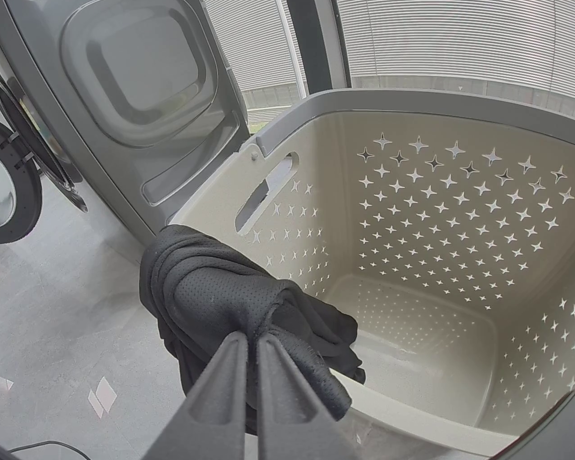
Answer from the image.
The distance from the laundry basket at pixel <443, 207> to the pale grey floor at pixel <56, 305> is 109 cm.
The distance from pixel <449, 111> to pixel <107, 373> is 76 cm.
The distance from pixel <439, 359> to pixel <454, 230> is 22 cm.
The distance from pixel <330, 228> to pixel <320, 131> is 15 cm.
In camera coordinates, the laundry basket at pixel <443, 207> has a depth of 27 cm.
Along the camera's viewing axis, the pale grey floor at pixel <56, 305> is 57 cm out.
